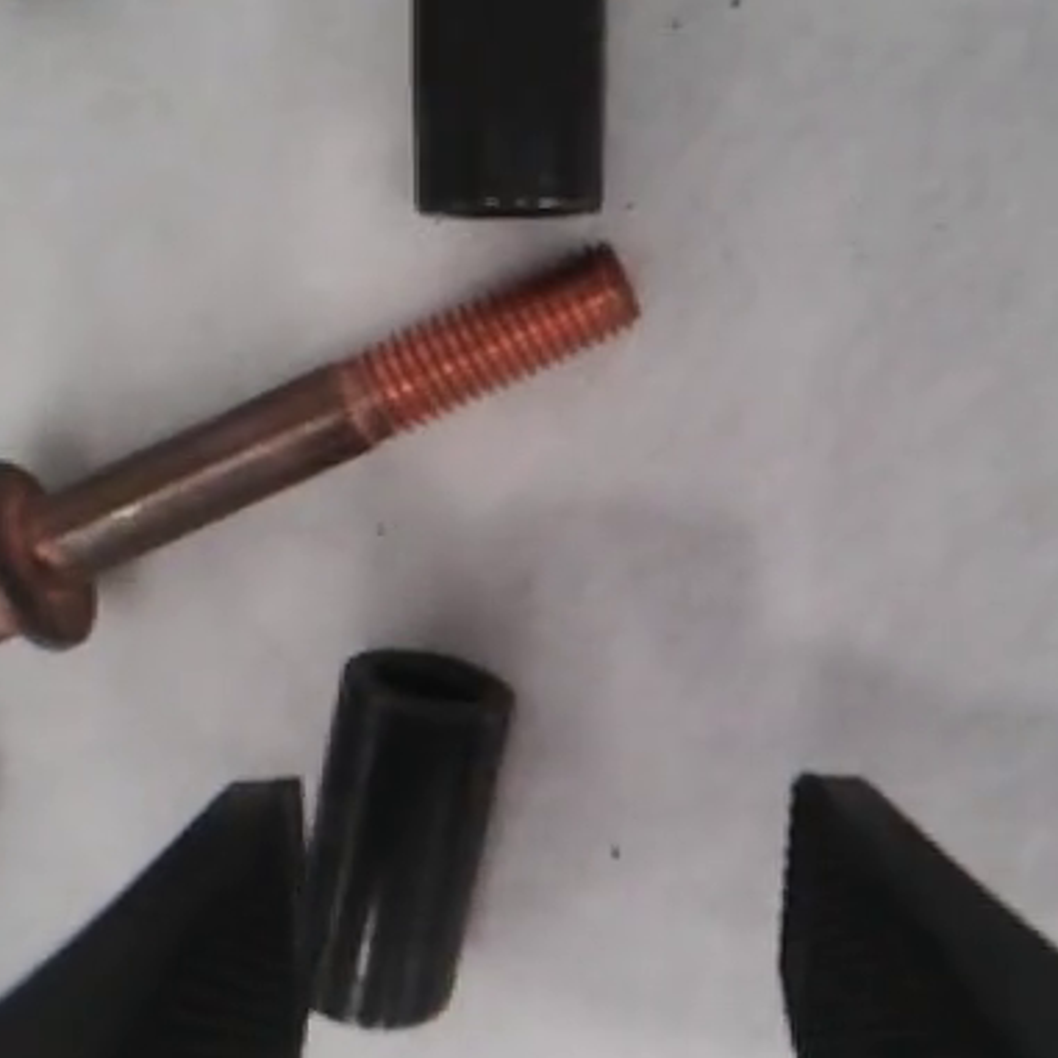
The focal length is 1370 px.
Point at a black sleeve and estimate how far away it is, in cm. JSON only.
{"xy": [404, 840], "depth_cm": 13.3}
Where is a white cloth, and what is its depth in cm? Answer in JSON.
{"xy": [1028, 326], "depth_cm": 12.9}
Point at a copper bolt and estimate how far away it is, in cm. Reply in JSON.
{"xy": [265, 451], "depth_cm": 13.0}
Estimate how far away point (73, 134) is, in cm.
13.6
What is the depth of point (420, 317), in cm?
13.5
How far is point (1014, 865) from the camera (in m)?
0.138
